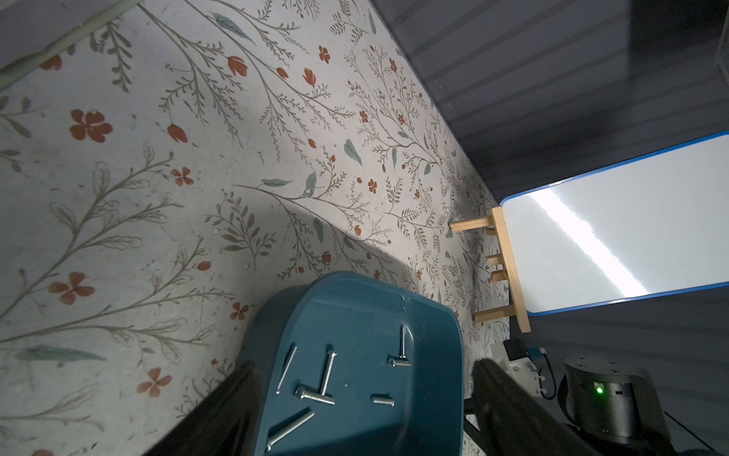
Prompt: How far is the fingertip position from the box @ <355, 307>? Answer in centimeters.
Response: 16.1cm

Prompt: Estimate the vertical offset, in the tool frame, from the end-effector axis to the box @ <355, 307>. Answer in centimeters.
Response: 9.3cm down

